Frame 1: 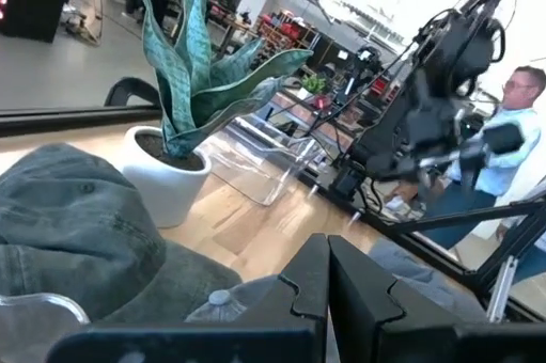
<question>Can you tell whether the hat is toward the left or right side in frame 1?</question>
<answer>Left</answer>
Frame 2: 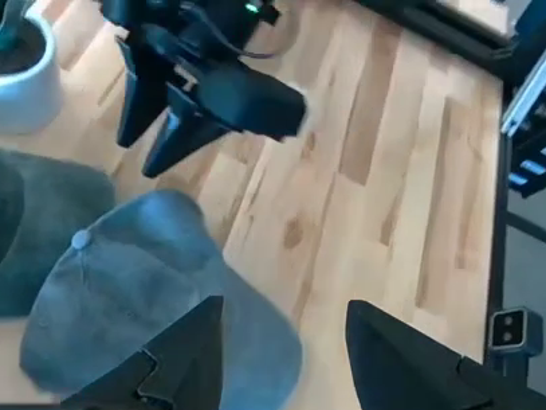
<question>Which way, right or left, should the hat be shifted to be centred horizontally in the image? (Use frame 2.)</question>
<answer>Right</answer>
